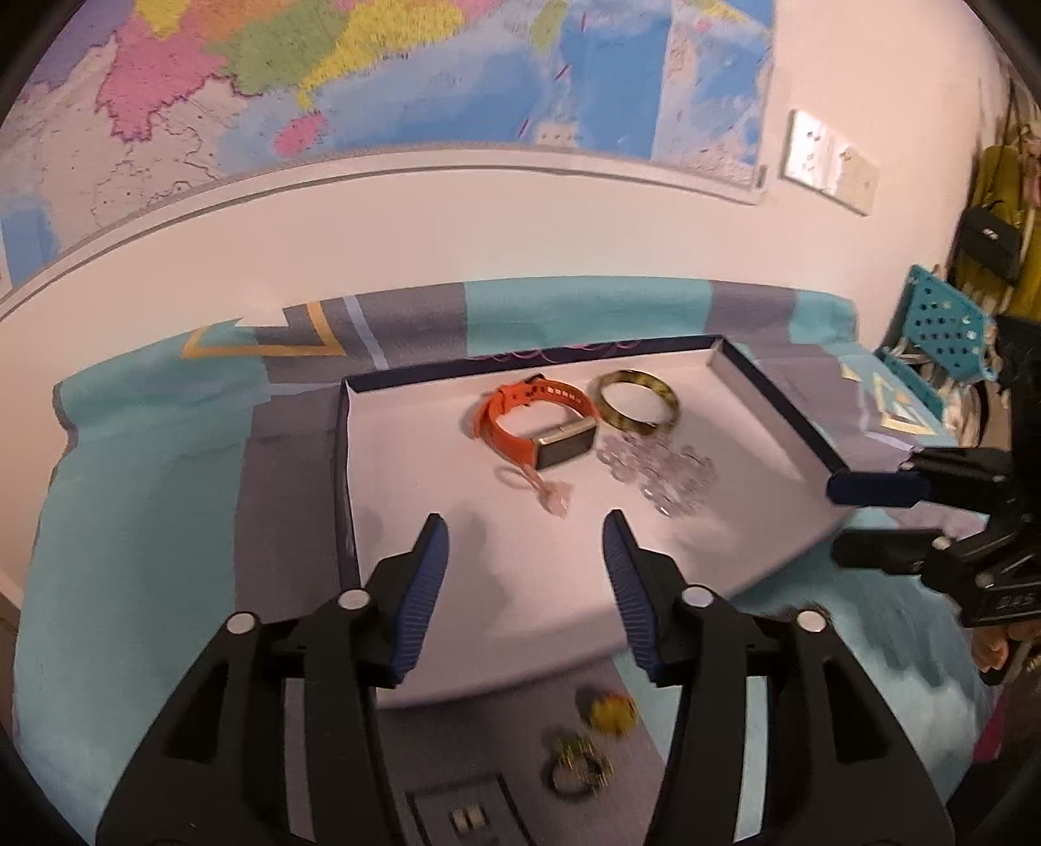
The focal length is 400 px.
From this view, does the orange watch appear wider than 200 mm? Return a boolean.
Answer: False
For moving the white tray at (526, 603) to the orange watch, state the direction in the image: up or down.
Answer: Up
